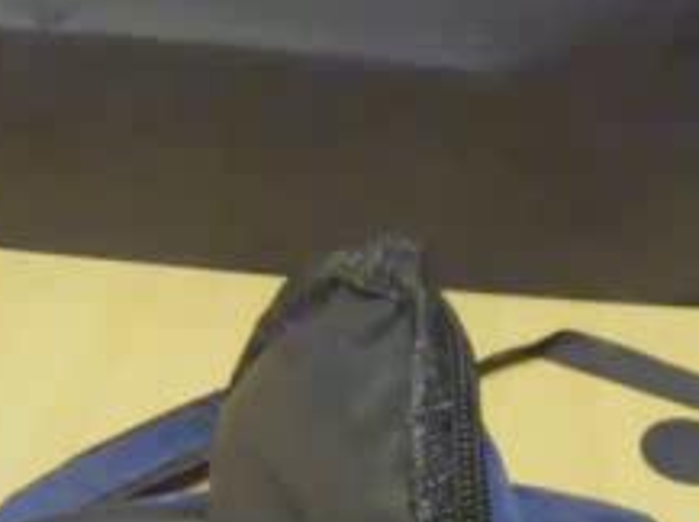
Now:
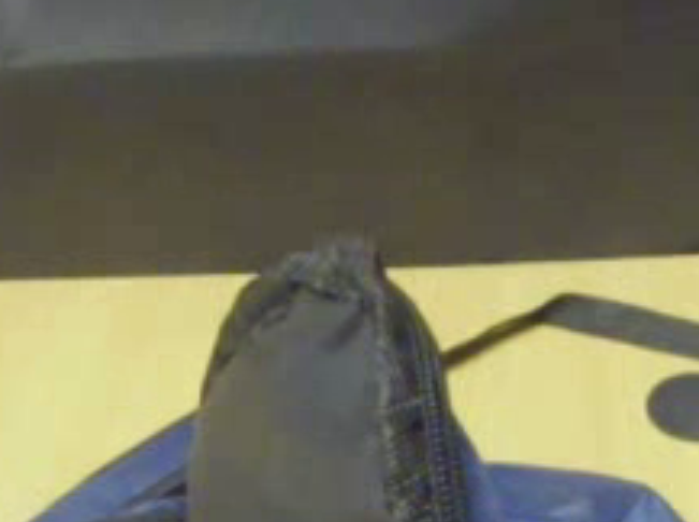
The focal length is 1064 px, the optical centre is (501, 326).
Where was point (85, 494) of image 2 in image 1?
[74, 474]
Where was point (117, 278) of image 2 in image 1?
[120, 262]
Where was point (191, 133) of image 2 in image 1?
[218, 126]
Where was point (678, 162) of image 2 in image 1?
[690, 213]
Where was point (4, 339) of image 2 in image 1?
out of view
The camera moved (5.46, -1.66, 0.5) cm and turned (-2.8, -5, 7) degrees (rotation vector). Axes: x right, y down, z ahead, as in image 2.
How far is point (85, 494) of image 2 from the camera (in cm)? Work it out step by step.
Same point in image 1: (74, 474)
Lens distortion: too large to triangulate
Depth ≈ 53.2 cm
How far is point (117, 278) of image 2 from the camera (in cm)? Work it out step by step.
Same point in image 1: (120, 262)
Lens distortion: too large to triangulate
Depth ≈ 73.0 cm
